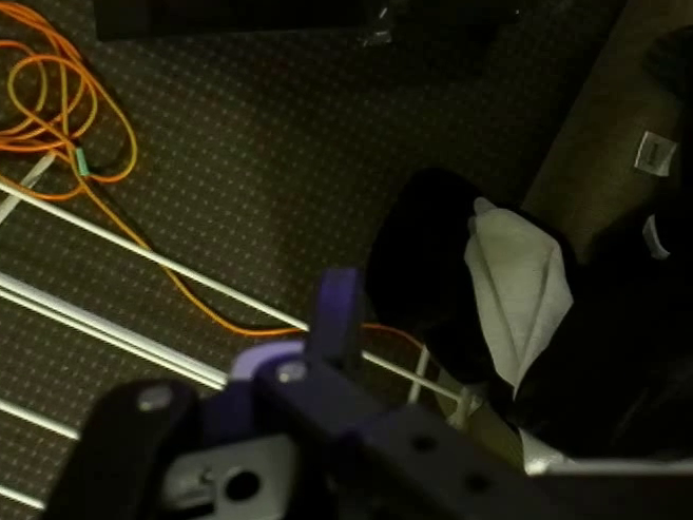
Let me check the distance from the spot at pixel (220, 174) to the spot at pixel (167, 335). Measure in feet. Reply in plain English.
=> Approximately 0.9 ft.
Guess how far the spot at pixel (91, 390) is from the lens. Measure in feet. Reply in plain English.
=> Roughly 4.5 ft from the viewpoint.
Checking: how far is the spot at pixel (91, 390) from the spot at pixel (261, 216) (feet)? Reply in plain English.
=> The distance is about 1.3 ft.
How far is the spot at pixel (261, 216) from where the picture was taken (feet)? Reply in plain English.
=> 4.4 ft from the camera.
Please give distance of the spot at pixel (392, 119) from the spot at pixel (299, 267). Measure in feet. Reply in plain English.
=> I get 1.0 ft.
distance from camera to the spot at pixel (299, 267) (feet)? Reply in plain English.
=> It's about 4.4 ft away.
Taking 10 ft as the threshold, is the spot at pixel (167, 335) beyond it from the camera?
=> no
